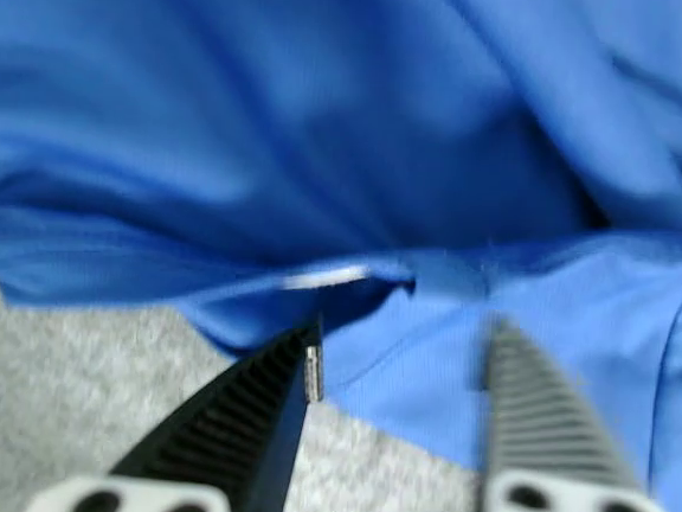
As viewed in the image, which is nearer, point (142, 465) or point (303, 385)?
point (142, 465)

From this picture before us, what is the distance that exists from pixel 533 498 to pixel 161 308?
13.4 centimetres

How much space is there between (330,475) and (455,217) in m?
0.105

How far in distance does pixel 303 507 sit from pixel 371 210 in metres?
0.116

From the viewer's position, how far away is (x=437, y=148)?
159 mm

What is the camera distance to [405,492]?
198 millimetres

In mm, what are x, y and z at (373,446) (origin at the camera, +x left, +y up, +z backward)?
(-12, -68, -193)

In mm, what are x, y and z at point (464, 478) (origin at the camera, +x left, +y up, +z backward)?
(-46, -82, -197)

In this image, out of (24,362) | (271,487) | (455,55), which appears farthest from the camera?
(24,362)

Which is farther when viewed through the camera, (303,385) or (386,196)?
(386,196)

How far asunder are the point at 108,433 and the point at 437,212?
136 millimetres

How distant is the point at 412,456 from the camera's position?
0.637 ft

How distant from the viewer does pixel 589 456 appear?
0.084m

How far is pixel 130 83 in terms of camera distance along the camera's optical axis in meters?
0.146

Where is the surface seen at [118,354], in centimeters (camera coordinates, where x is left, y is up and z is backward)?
(7.4, -3.3, -18.1)

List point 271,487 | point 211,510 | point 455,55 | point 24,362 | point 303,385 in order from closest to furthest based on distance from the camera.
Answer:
point 211,510, point 271,487, point 303,385, point 455,55, point 24,362

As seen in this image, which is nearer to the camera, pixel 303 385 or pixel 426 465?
pixel 303 385

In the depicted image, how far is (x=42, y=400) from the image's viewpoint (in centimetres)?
18.5

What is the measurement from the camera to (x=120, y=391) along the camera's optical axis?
184 mm

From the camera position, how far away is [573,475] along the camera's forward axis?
80mm

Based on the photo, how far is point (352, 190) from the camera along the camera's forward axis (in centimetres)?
15.8

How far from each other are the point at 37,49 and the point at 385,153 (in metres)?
0.098
